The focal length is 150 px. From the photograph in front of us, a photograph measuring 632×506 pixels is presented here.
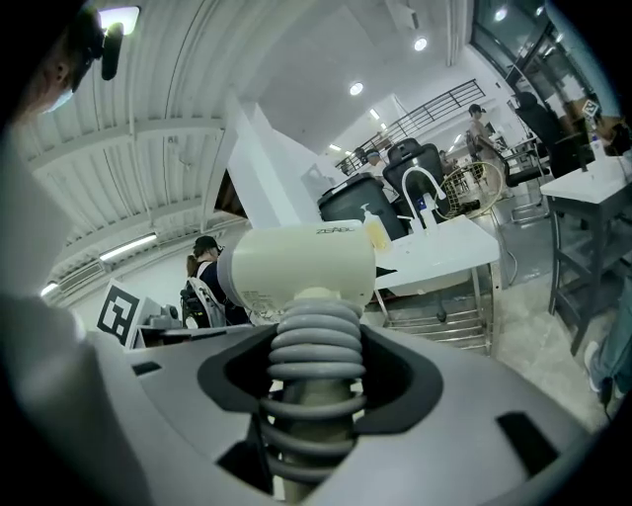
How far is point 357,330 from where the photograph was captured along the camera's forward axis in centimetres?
9.1

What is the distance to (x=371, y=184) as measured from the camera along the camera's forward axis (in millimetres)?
1065

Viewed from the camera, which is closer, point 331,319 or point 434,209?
point 331,319

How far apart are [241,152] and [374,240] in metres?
1.971

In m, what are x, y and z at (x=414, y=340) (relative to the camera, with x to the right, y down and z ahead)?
(0.053, 0.049, 0.068)

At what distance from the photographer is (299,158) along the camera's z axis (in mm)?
2983

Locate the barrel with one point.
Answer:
[359, 203]

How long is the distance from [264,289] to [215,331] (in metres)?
0.090

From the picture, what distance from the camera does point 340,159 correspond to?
6138mm

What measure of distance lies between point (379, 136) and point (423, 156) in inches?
228.68

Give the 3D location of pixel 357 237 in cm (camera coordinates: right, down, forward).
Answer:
(3.0, -1.2, 10.9)

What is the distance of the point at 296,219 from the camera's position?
1.066m

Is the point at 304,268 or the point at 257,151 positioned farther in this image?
the point at 257,151

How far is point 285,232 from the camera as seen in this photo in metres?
0.114

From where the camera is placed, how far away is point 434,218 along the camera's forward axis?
62.7 centimetres

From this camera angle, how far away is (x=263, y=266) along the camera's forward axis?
10.9cm

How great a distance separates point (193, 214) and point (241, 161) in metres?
2.204

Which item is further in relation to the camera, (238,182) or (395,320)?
(238,182)
